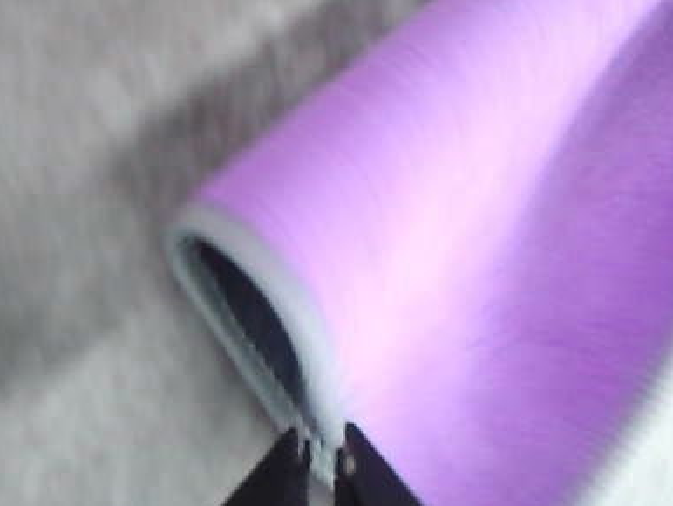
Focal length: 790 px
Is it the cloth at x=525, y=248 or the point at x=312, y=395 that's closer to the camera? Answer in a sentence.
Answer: It's the point at x=312, y=395.
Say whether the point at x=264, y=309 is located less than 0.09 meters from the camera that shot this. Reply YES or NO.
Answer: NO
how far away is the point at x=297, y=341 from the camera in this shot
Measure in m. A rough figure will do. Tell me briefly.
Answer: Roughly 0.14 meters.
